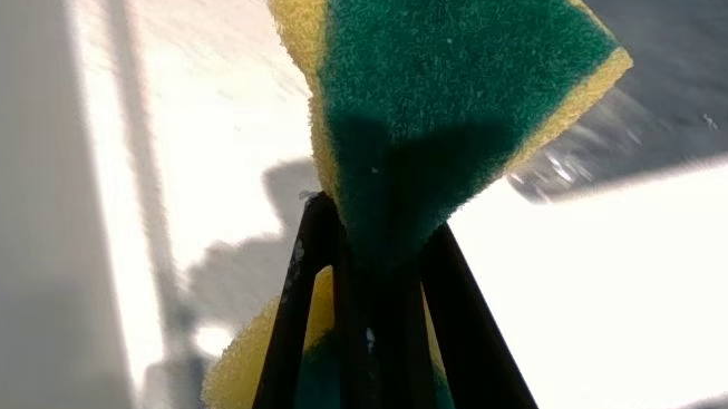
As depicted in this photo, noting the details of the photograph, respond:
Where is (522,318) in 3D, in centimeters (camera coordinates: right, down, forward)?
(6.9, 5.1, 32.5)

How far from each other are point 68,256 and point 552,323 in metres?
0.205

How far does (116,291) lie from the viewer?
0.279 m

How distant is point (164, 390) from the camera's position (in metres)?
0.275

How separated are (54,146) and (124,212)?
0.045 metres

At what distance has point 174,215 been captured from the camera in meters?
0.333

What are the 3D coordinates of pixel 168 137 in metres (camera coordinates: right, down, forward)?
(-0.094, -0.032, 0.340)

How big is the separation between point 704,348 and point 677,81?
313 millimetres

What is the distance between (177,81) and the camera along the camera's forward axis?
1.133 ft

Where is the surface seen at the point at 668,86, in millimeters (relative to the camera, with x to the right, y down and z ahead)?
(230, -89, 576)

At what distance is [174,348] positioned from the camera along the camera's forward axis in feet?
0.960

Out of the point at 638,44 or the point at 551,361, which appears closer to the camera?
the point at 551,361

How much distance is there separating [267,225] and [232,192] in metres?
0.023

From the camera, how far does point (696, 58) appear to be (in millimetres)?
582

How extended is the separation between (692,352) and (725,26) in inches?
14.19

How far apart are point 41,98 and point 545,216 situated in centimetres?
22.0

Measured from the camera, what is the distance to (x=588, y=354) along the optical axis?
32.1 centimetres

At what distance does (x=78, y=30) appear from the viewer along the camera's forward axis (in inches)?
11.84

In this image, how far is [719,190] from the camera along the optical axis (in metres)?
0.338

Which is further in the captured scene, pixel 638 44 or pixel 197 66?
pixel 638 44
